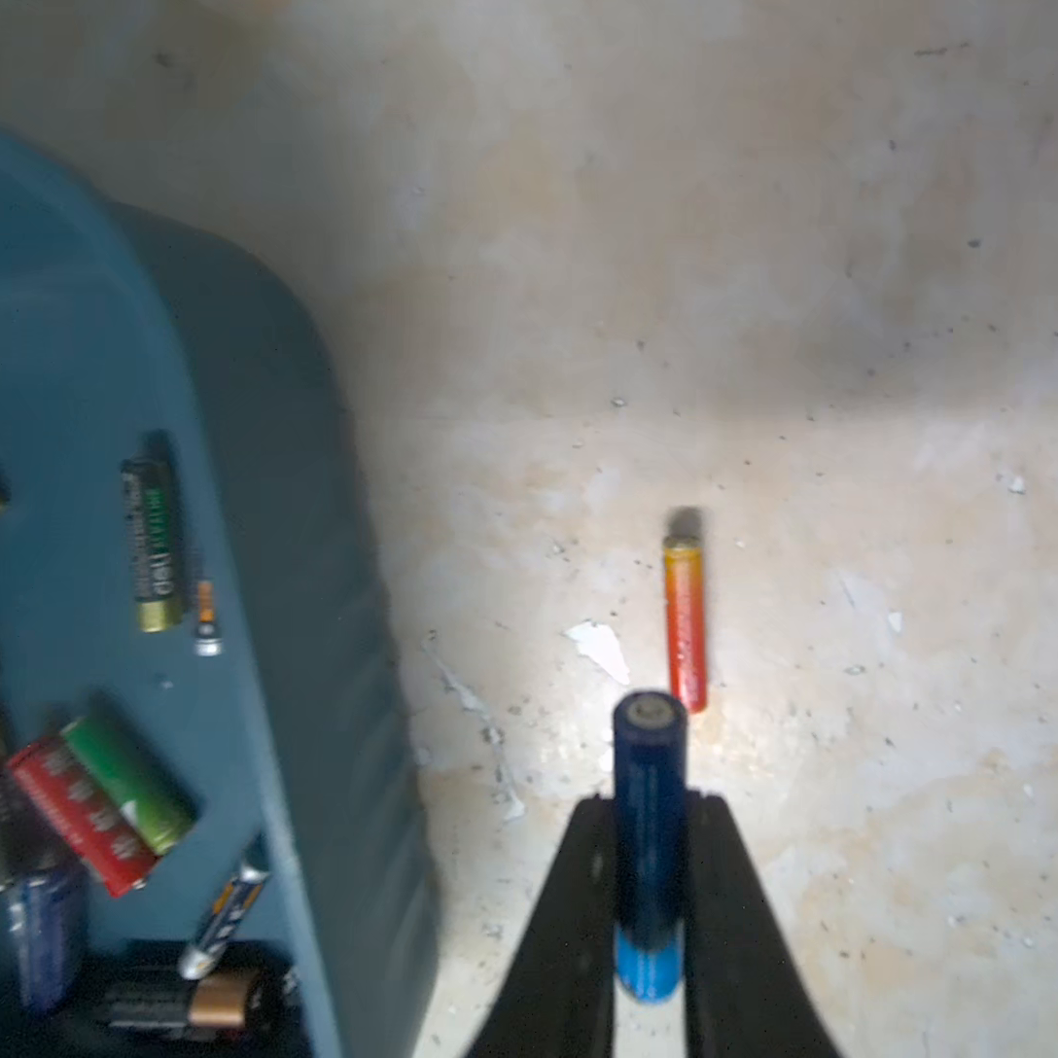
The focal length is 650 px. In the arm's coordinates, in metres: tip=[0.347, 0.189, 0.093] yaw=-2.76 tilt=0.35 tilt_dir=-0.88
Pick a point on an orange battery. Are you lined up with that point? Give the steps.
Orange battery: at (686, 622)
Spot straight below the gripper: (623, 838)
Gap right in the image ≈ 0.008 m
Gap up in the image ≈ 0.006 m
Image right, in the arm's axes = (cos(yaw), sin(yaw)) = (cos(-2.76), sin(-2.76)) = (-0.928, -0.372)
Image up, in the arm's axes = (-sin(yaw), cos(yaw)) = (0.372, -0.928)
Move = gap right × image right + gap up × image up = 0.008 × (-0.928, -0.372) + 0.006 × (0.372, -0.928) = (-0.005, -0.009) m
Goal = tip + move = (0.347, 0.189) + (-0.005, -0.009) = (0.342, 0.180) m
Length of the move = √((-0.005)² + (-0.009)²) = 0.010 m
Lined up (within 0.02 m)? 0.010 < 0.02, so yes
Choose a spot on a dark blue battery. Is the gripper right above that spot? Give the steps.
Dark blue battery: at (648, 771)
Spot straight below the gripper: (623, 838)
Gap right in the image ≈ 0.004 m
Gap up in the image ≈ 0.018 m
Image right, in the arm's axes = (cos(yaw), sin(yaw)) = (cos(-2.76), sin(-2.76)) = (-0.928, -0.372)
Image up, in the arm's axes = (-sin(yaw), cos(yaw)) = (0.372, -0.928)
Move = gap right × image right + gap up × image up = 0.004 × (-0.928, -0.372) + 0.018 × (0.372, -0.928) = (0.003, -0.018) m
Goal = tip + move = (0.347, 0.189) + (0.003, -0.018) = (0.350, 0.171) m
Length of the move = √(0.003² + (-0.018)²) = 0.018 m
Lined up (within 0.02 m)? 0.018 < 0.02, so yes
